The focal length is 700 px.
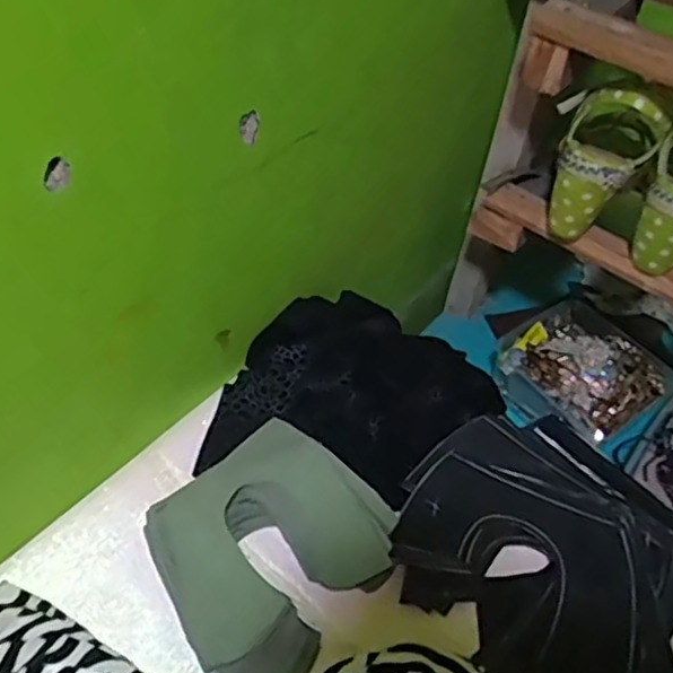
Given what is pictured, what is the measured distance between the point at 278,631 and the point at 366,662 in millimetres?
66

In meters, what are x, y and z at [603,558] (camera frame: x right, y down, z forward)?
(0.205, 0.169, 0.566)

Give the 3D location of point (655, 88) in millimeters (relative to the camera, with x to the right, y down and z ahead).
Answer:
(277, -216, 606)

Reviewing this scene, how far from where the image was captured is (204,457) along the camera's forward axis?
616 millimetres

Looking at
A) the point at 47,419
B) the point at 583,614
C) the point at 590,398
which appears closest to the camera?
the point at 47,419

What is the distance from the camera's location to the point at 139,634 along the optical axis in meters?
0.524

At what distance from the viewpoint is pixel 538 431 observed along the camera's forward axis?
636 mm

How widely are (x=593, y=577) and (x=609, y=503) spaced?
6.5 centimetres

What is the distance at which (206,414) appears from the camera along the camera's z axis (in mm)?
632

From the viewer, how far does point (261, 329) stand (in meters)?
0.666

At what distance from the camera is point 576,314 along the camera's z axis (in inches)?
35.39

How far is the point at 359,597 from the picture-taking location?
55.4cm

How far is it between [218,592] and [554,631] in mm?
250

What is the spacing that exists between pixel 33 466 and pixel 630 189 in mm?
677

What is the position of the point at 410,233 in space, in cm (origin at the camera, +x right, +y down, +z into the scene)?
(9.3, -13.0, 88.0)

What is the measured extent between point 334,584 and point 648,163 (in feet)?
1.671

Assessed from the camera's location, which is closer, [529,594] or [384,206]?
[529,594]

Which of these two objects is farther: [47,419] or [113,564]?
[113,564]

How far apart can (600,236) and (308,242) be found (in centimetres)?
28.3

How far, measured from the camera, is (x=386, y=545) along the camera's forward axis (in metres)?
0.551

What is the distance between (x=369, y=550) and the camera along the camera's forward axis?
0.551m

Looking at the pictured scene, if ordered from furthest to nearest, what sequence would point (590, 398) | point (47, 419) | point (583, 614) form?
point (590, 398), point (583, 614), point (47, 419)
